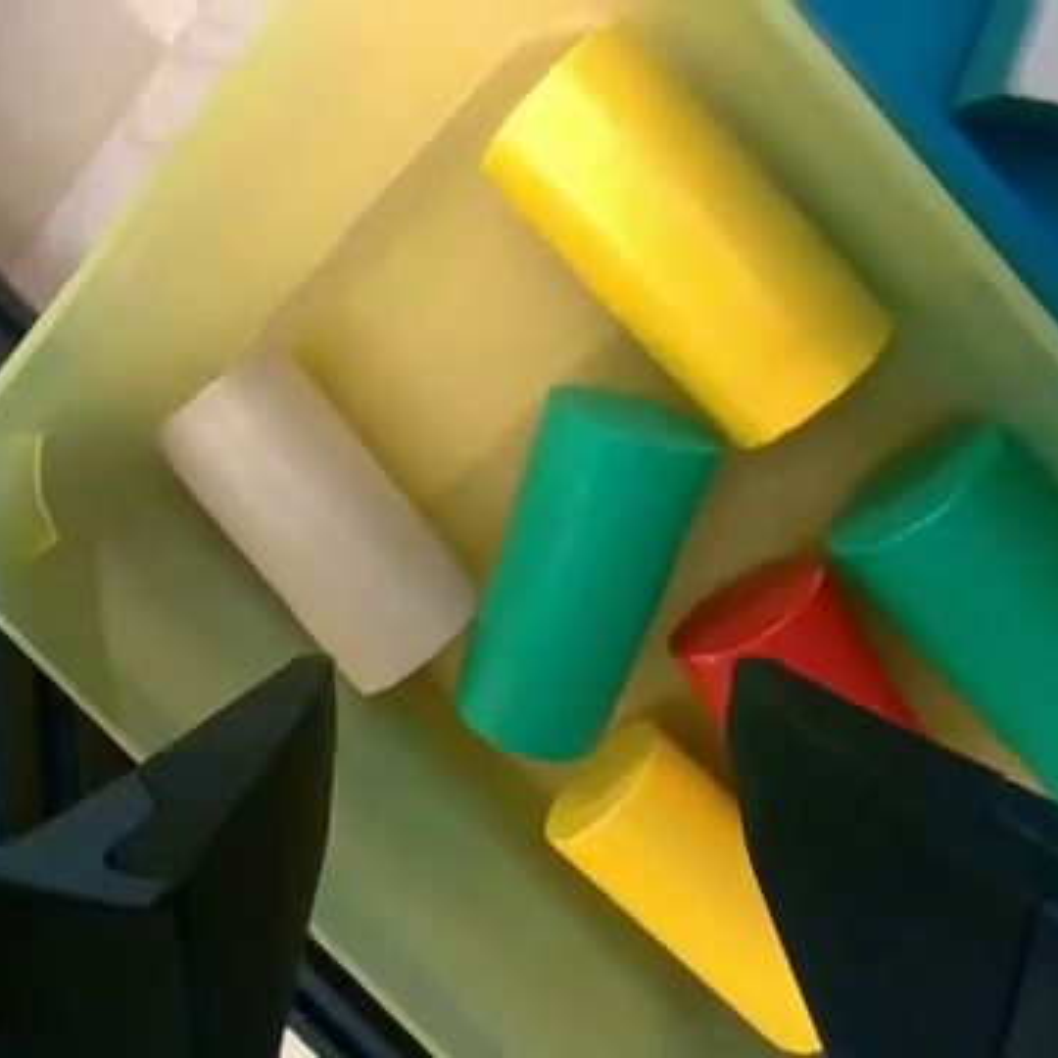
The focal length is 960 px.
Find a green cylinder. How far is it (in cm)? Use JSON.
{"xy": [621, 459], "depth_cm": 14.8}
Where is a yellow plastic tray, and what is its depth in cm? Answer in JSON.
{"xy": [321, 233], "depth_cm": 17.1}
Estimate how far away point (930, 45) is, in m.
0.14
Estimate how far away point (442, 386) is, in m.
0.18
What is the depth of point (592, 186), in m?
0.13
